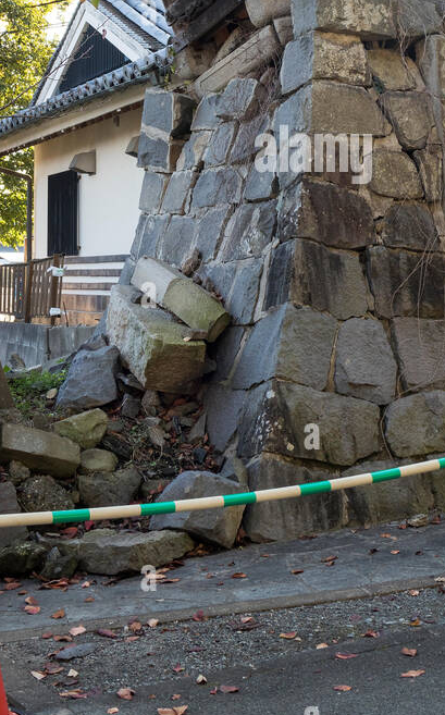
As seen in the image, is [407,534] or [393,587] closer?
[393,587]

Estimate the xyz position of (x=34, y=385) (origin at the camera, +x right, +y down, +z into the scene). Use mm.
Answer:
(-1451, 201, 8586)

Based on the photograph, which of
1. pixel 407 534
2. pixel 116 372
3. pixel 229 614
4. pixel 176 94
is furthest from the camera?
pixel 176 94

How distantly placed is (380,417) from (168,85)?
4.80 m

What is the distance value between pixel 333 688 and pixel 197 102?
6565 millimetres

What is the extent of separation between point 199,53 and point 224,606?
5.97 m

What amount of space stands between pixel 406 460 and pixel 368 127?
2.41 meters

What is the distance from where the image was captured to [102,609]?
5.70 metres

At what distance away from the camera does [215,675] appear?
4.73 meters

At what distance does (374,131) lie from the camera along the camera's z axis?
7.75 metres

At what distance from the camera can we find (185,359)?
7879mm

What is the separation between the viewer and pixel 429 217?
7.79 m

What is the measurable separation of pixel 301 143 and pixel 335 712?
4388mm

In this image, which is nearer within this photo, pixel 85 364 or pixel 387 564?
pixel 387 564

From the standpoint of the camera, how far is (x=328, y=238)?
7.45 meters

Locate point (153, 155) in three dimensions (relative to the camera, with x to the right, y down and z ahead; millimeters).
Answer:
(-663, -1936, 10210)

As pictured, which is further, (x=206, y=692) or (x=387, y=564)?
(x=387, y=564)

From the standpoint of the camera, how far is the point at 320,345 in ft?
23.9

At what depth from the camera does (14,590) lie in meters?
6.21

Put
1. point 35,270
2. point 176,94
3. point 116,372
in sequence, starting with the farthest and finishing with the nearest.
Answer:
point 35,270, point 176,94, point 116,372

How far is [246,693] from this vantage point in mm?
4487

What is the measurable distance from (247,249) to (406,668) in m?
4.07

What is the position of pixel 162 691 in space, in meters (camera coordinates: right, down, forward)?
(-0.23, 1.33, 4.59)
